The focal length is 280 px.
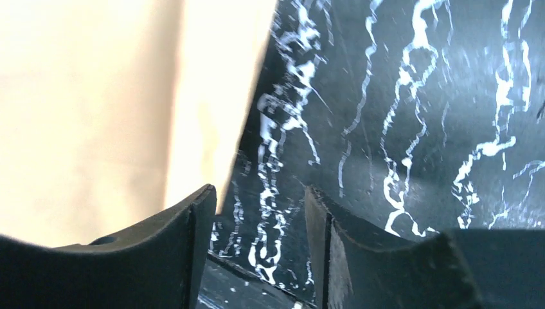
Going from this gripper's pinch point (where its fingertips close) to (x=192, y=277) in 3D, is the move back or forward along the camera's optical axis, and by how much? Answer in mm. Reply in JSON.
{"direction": "back", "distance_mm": 42}

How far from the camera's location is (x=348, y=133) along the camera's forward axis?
0.836ft

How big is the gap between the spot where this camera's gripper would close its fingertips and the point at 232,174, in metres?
0.190

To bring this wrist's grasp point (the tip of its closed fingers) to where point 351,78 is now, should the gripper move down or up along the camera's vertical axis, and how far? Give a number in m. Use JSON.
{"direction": "up", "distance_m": 0.087}

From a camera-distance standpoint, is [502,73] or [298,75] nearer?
[502,73]

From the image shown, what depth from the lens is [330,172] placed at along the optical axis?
27.0 centimetres

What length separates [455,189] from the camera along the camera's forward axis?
0.217 metres

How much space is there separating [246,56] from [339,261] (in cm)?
25.8

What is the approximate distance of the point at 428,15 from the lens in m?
0.209

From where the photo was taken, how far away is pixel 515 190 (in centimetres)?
19.8

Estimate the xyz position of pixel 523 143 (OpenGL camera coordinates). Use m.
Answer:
(0.174, 0.010, -0.191)

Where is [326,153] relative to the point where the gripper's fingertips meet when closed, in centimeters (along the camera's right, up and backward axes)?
(6.0, 2.1, -12.0)

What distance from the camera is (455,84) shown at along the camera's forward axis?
0.206 m

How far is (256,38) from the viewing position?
287 mm

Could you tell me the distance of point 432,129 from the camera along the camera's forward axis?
0.718 ft

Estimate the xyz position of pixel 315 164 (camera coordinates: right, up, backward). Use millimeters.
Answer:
(42, -7, -276)

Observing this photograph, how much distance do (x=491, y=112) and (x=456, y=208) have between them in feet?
0.250

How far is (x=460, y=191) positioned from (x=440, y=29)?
0.124 metres

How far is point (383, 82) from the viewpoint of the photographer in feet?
0.763

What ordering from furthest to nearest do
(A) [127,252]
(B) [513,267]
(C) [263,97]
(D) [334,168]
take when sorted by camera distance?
1. (C) [263,97]
2. (D) [334,168]
3. (A) [127,252]
4. (B) [513,267]

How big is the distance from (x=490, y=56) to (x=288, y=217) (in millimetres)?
221

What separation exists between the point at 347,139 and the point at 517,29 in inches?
5.42

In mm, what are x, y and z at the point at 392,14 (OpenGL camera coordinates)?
(96, 114, -221)

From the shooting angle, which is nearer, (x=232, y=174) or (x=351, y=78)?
(x=351, y=78)

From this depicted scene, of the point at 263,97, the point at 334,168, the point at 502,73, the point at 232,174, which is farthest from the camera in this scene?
the point at 232,174

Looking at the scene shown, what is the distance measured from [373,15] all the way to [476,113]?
0.363 ft

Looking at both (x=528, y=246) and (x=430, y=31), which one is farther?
(x=430, y=31)
